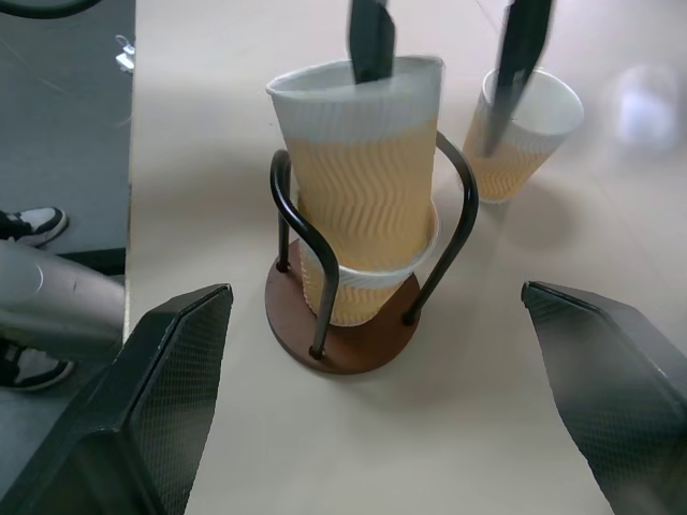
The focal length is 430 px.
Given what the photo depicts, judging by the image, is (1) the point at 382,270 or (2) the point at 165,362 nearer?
(2) the point at 165,362

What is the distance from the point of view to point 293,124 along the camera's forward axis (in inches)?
6.05

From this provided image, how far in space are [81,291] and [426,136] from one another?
416 millimetres

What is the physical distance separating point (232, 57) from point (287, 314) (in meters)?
0.286

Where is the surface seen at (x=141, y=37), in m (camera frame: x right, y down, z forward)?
(-0.198, -0.223, 0.422)

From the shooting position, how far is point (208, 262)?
29.2 cm

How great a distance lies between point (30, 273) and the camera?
0.400m

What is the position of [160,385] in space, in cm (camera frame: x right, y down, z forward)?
(-2.7, 1.9, 6.4)

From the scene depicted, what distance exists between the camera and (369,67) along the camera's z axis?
16.2 centimetres

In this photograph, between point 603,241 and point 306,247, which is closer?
point 306,247

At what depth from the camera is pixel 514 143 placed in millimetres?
296

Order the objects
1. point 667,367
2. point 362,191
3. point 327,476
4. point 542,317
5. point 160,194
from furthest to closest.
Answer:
1. point 160,194
2. point 327,476
3. point 362,191
4. point 542,317
5. point 667,367

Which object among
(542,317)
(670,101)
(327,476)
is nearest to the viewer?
(542,317)

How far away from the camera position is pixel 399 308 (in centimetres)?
28.1

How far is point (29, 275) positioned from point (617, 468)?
47.3 cm

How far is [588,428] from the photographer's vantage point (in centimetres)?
7.6

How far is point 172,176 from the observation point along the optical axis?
0.329m

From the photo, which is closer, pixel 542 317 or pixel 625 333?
pixel 625 333

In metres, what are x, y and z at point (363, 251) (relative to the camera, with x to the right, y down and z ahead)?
(0.011, -0.003, 0.192)

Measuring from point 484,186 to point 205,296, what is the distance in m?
0.300

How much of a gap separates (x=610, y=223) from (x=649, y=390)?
13.79 inches

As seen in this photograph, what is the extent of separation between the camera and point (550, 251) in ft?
1.089

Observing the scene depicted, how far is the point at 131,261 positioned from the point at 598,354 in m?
0.284
